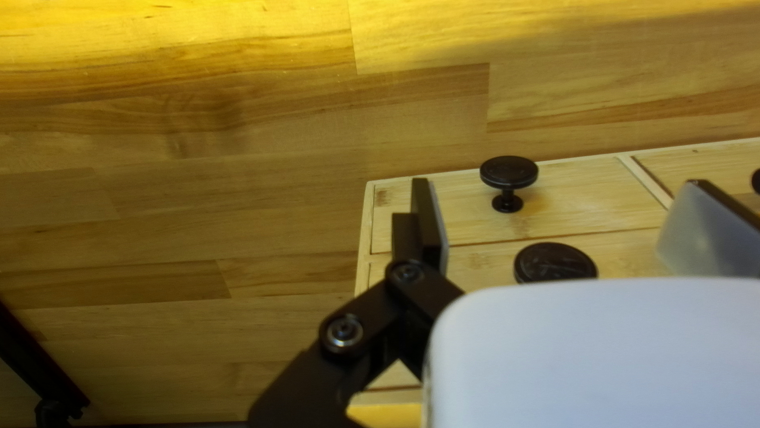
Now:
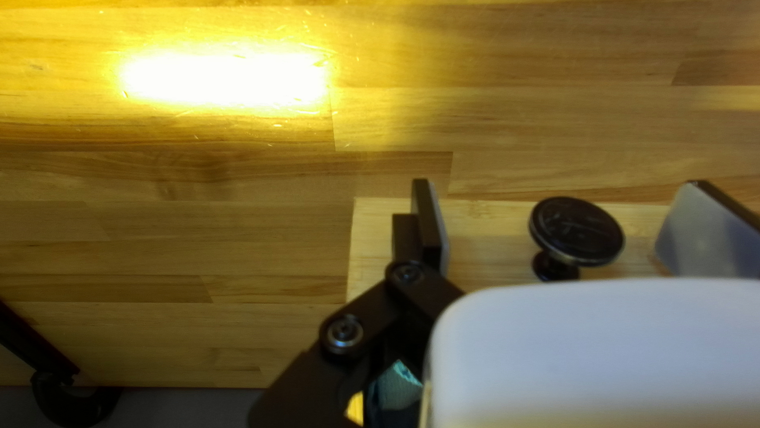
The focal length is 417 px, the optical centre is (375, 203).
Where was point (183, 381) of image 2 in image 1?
[202, 414]
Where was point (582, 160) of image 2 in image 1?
[641, 60]
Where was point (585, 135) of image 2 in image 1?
[642, 25]
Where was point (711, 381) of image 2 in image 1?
on the gripper
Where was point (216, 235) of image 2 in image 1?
[232, 203]
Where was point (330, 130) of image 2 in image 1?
[350, 46]
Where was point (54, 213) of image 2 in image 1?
[62, 186]
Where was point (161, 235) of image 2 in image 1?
[173, 208]
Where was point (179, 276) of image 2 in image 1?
[194, 262]
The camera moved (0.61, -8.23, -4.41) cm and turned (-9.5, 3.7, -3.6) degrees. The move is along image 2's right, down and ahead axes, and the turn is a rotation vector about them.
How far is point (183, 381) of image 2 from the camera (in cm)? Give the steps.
Match in image 1: (202, 414)
Lens distortion: small
Without the rotation = (202, 414) rotated by (9.5, -3.7, 3.6) degrees = (171, 327)
Shift in y = 327 - 381 = -54 px
Pixels from centre = 327 - 203 = 124 px
Depth = (focal length * move down - pixels from centre * move ahead) / shift = (417 * (-8.23) - 124 * (-4.41)) / (-54) = (-3431.91 - (-546.84)) / (-54) = -2885.07 / (-54) = 53.4 cm
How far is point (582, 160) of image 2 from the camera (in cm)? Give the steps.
Match in image 1: (641, 60)
Lens distortion: small
Without the rotation = (641, 60) rotated by (9.5, -3.7, 3.6) degrees = (632, 2)
Shift in y = 2 - 160 = -158 px
Pixels from centre = 2 - 203 = -201 px
Depth = (focal length * move down - pixels from centre * move ahead) / shift = (417 * (-8.23) - (-201) * (-4.41)) / (-158) = (-3431.91 - 886.41) / (-158) = -4318.32 / (-158) = 27.3 cm
